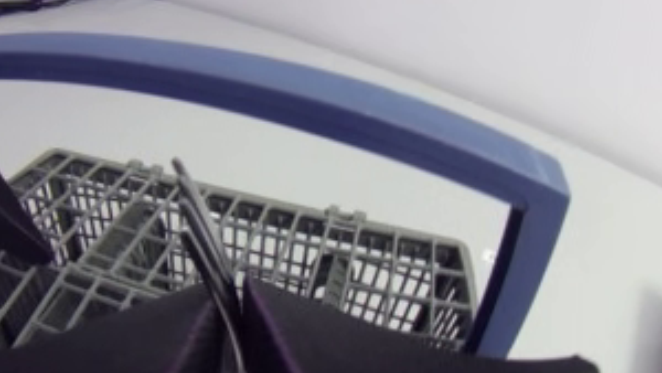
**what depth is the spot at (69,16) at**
72.5 cm.

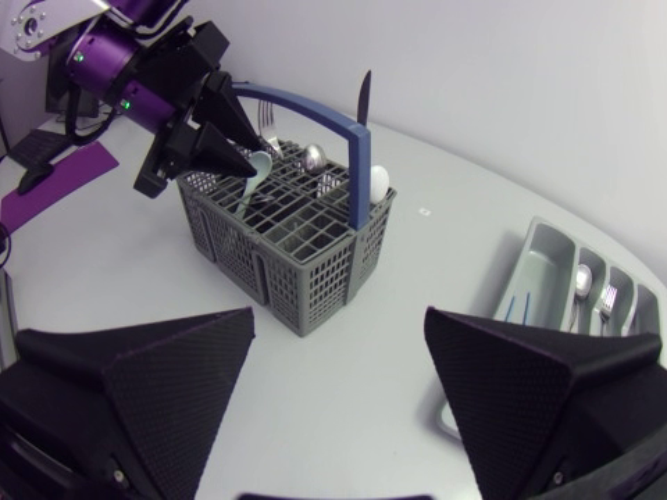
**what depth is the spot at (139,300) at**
34.3 cm.

